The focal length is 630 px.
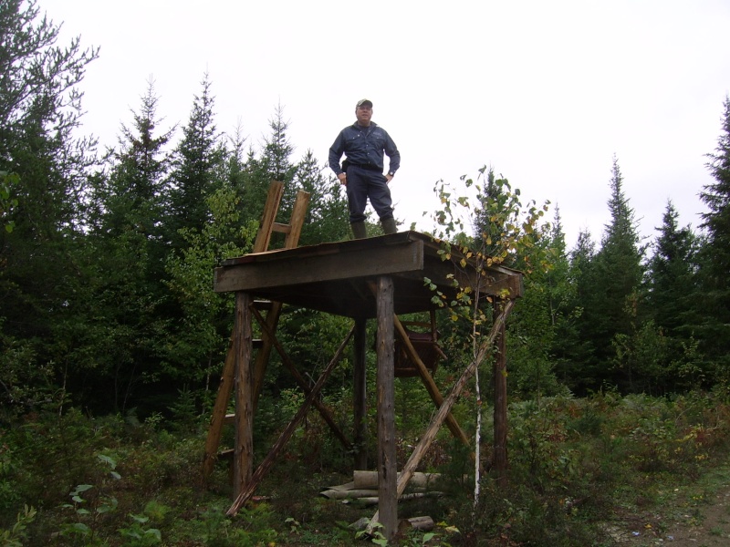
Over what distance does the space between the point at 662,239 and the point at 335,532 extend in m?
35.2

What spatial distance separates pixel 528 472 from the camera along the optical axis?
7051 millimetres

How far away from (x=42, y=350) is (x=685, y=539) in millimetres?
15503

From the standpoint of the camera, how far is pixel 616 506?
7293mm

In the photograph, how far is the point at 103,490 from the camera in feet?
22.0

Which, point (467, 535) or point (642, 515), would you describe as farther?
point (642, 515)

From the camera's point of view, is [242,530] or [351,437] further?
[351,437]

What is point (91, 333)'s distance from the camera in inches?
668

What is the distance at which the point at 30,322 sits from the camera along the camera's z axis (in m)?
15.6

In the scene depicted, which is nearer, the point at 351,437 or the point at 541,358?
the point at 351,437

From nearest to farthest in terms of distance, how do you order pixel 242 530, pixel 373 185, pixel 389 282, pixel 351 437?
pixel 242 530
pixel 389 282
pixel 373 185
pixel 351 437

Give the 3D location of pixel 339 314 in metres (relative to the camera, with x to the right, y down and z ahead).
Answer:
(-0.36, 0.59, 9.16)

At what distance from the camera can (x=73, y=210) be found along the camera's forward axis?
16.4 metres

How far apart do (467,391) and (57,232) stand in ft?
33.6

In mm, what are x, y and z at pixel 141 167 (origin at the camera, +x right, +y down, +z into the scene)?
(-8729, -4159, 24797)

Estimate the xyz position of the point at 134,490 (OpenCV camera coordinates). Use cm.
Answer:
(-272, 256, 749)

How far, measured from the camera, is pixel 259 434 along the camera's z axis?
876cm

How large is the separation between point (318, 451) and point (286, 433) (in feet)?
5.16

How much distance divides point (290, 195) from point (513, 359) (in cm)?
1176

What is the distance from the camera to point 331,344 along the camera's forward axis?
16078 millimetres

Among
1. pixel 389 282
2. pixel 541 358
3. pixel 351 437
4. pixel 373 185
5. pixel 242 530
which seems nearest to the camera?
pixel 242 530

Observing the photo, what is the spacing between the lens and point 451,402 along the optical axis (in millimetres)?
6645

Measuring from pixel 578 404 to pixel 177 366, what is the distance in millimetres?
12271
